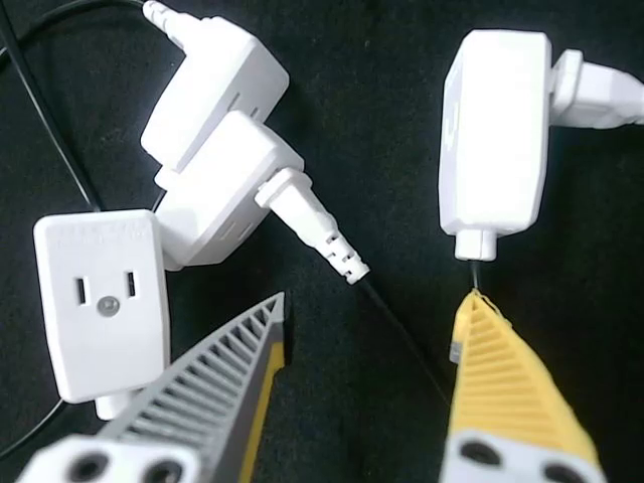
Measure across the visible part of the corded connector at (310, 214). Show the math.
Real size: about 3.6 cm
Endpoints: (270, 179), (361, 258)
Size in the image = sqrt((361 - 270)^2 + (258 - 179)^2) = 121 px
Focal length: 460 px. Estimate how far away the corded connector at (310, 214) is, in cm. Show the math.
Depth = focal length * real size / size in the image = 460 * 3.6 / 121 = 13.7 cm
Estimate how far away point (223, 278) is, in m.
0.159
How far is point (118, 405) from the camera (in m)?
0.124
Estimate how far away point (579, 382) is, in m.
0.122
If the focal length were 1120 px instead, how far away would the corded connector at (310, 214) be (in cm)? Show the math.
Depth = focal length * real size / size in the image = 1120 * 3.6 / 121 = 33.3 cm
